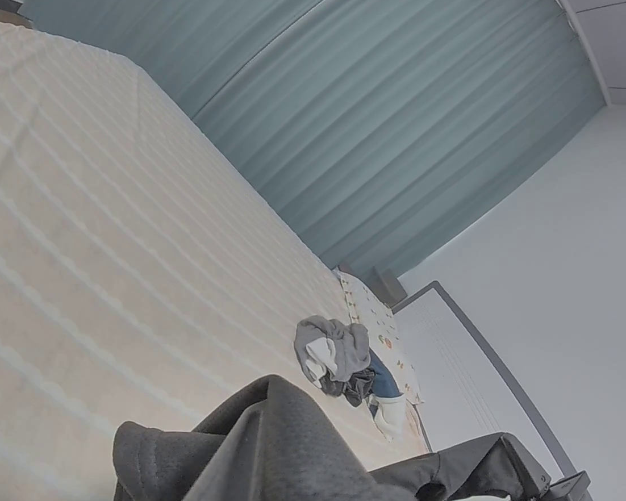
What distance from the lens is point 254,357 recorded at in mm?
552

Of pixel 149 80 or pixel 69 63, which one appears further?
pixel 149 80

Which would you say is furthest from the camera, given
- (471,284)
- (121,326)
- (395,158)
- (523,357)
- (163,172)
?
(395,158)

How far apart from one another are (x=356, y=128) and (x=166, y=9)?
134.7cm

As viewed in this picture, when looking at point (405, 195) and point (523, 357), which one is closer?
point (523, 357)

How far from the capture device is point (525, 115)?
1.675 meters

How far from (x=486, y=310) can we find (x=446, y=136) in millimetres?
1071

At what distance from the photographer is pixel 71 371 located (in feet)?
0.774

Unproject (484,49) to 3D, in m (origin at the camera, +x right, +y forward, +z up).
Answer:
(1.098, 1.504, 1.248)

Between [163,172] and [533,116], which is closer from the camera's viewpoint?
[163,172]

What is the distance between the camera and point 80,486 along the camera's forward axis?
16.9cm

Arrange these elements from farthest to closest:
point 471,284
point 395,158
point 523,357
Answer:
point 395,158
point 471,284
point 523,357

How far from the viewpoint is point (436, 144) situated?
1739 mm

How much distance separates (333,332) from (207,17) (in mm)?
1774

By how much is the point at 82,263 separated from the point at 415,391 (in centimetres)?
134.8

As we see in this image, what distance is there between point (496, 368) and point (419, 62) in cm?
165.6

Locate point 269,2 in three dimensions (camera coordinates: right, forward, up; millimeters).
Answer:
(-209, 1350, 1398)

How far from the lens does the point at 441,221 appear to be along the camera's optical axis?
195.9cm

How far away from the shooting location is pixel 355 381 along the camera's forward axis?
0.800 metres

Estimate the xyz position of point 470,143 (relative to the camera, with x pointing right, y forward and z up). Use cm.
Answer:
(102.2, 174.5, 68.6)

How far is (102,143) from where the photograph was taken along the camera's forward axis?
0.535 meters

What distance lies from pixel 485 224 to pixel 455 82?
0.925 metres

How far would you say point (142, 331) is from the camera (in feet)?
1.179
